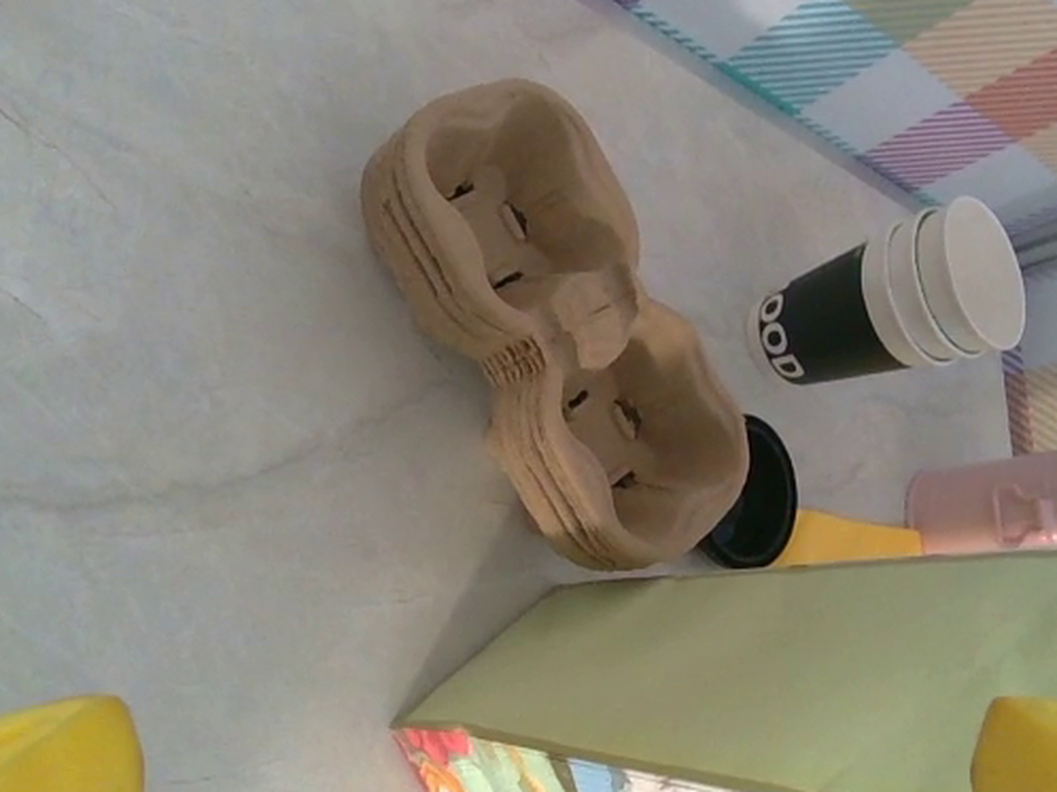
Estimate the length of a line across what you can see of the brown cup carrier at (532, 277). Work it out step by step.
Actual size ≈ 21.1 cm
Opposite edges: (435, 103), (685, 552)
Apparent size = √((685 - 435)² + (552 - 103)²) = 514 px
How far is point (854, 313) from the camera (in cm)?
47.5
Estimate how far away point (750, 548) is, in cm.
47.9
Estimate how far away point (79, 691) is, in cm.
28.3
